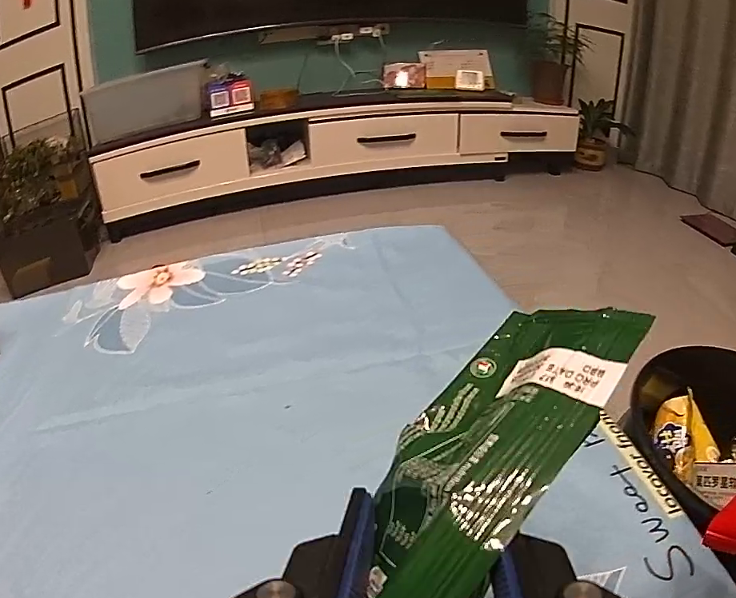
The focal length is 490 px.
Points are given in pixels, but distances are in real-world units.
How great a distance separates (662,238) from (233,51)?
1.84 metres

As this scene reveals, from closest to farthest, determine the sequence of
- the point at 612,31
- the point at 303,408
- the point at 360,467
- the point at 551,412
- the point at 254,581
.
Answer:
the point at 551,412, the point at 254,581, the point at 360,467, the point at 303,408, the point at 612,31

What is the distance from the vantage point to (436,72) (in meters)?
2.02

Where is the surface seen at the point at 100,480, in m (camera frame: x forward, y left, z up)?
(0.298, 0.196, -0.120)

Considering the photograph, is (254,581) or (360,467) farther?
(360,467)

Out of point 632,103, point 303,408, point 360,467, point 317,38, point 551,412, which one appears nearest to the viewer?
point 551,412

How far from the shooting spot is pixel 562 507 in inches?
10.24

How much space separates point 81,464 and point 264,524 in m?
0.16

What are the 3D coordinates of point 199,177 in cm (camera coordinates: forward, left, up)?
(173.9, 63.2, 47.0)

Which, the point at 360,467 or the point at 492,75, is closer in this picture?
the point at 360,467

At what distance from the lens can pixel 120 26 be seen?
5.240 ft

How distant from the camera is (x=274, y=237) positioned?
1650 mm

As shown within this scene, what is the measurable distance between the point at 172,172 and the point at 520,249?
1263 millimetres

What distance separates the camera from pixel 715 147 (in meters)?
1.85

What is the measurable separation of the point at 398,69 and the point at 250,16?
675 mm

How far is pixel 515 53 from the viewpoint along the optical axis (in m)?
2.06

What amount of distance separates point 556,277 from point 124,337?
1.19m

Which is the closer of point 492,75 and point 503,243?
point 503,243

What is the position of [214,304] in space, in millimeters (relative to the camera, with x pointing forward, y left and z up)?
(485, 156, -2)

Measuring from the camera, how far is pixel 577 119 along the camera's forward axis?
2012mm

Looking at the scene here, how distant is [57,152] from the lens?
1.62m

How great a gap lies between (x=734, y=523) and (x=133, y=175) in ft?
6.28

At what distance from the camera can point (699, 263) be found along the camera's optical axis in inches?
56.86
